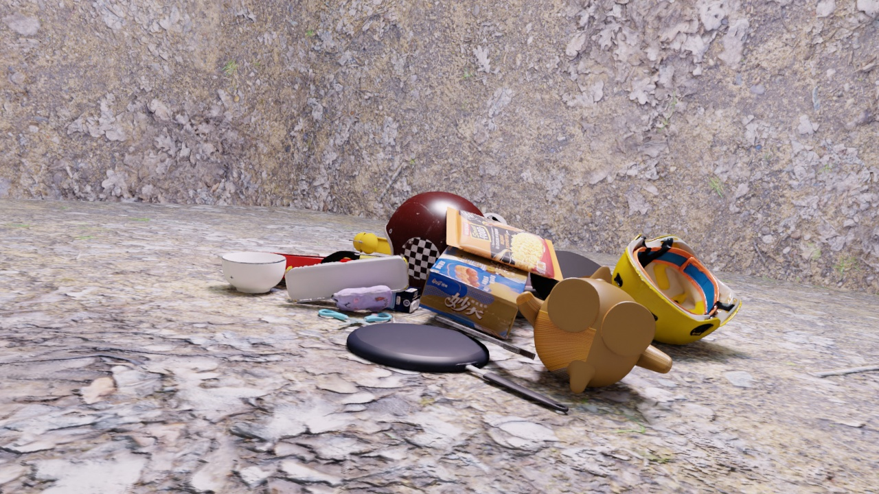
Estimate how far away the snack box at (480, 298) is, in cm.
108.8
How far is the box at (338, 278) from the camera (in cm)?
110.8
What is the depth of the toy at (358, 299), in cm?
106.7
